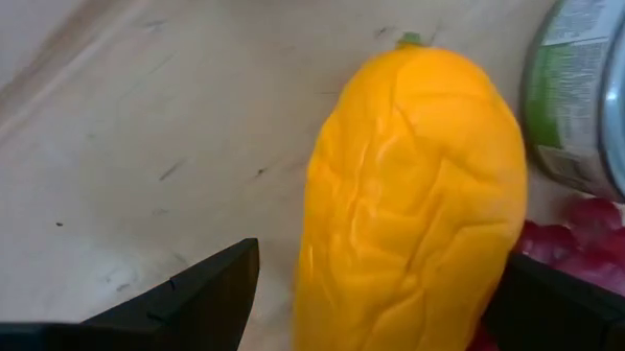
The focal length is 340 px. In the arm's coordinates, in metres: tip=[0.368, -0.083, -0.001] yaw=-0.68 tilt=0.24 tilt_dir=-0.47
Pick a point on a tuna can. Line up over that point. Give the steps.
Tuna can: pixel (597, 105)
Going straight down, the gripper lands at: (364, 250)
Gap right in the picture ≈ 0.061 m
Gap up in the picture ≈ 0.045 m
Picture right, in the arm's axes = (cos(yaw), sin(yaw)) = (cos(-0.68), sin(-0.68)) = (0.778, -0.629)
Picture up, in the arm's axes = (-sin(yaw), cos(yaw)) = (0.629, 0.778)
Move = gap right × picture right + gap up × picture up = 0.061 × (0.778, -0.629) + 0.045 × (0.629, 0.778) = (0.076, -0.003) m
Goal = tip + move = (0.368, -0.083) + (0.076, -0.003) = (0.444, -0.086) m
Distance to move = √(0.076² + (-0.003)²) = 0.076 m
Lined up before moving (within 0.02 m)? 0.076 ≥ 0.02, so no
